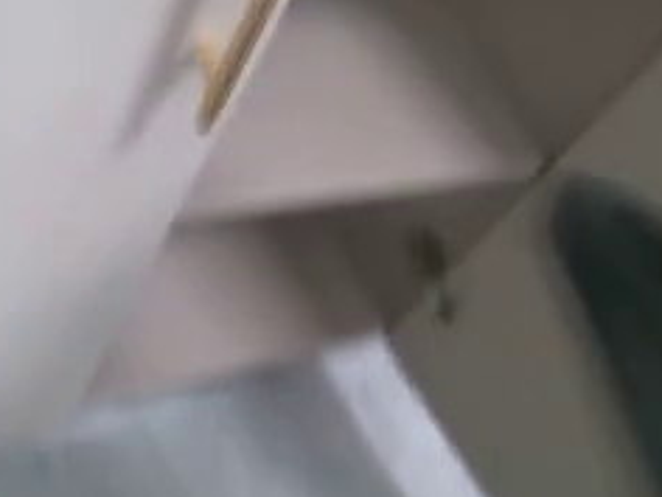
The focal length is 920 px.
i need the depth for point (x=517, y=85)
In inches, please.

roughly 33.0 in

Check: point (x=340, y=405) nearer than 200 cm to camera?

yes

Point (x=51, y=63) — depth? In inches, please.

roughly 15.4 in

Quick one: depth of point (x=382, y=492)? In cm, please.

roughly 103.8 cm

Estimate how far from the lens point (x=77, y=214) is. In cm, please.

roughly 51.1 cm

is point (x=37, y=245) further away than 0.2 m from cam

yes

